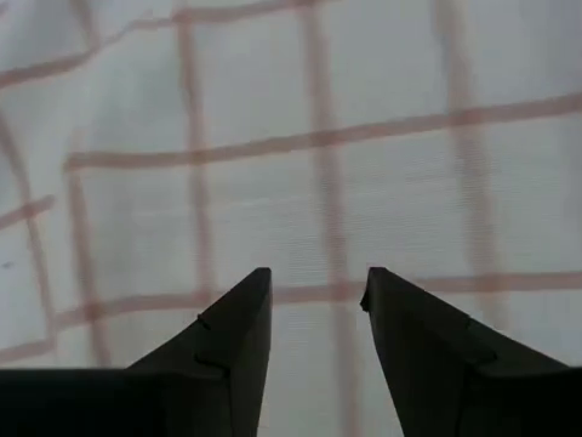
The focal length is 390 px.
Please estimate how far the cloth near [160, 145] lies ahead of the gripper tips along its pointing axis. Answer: 8.8 centimeters
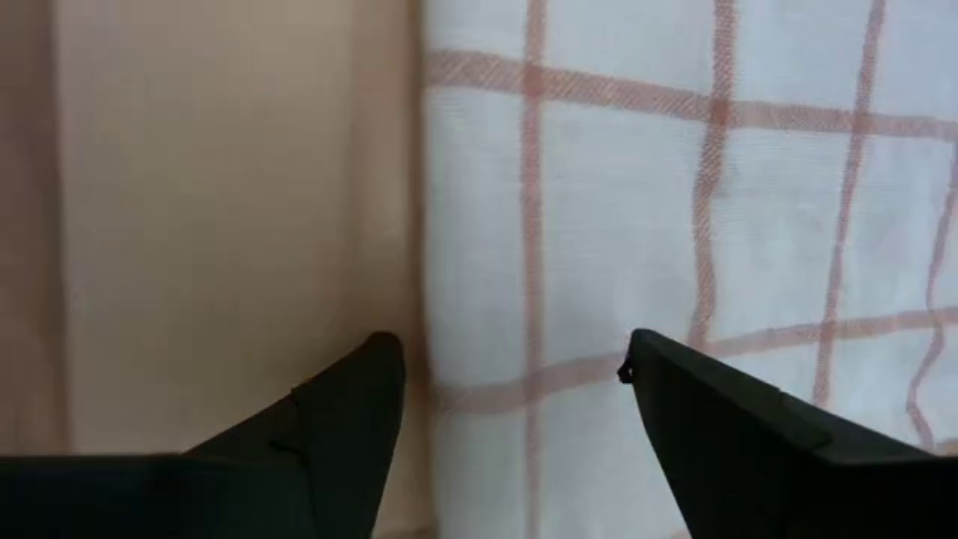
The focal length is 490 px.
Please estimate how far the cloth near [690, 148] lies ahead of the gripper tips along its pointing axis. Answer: 3.3 centimeters
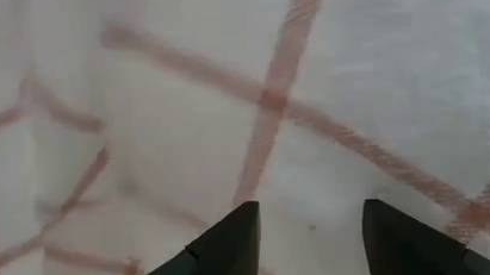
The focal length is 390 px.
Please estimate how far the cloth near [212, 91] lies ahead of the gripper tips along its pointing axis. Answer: 4.2 centimeters
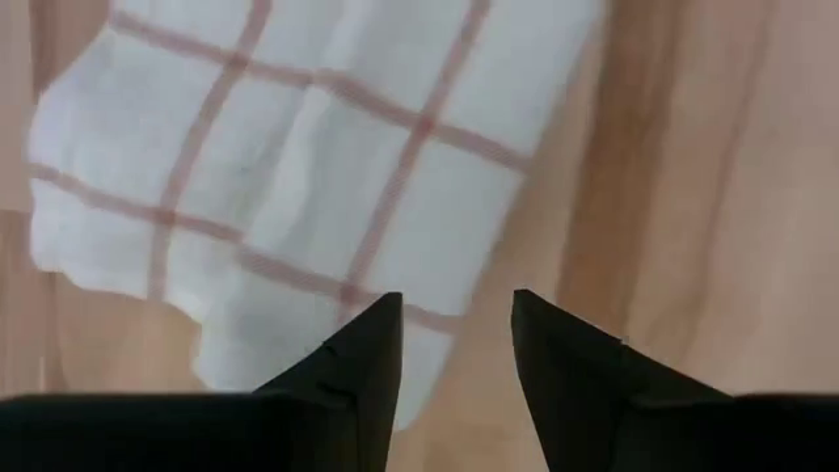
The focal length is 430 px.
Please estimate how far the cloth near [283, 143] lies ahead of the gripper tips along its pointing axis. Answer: 7.9 centimeters
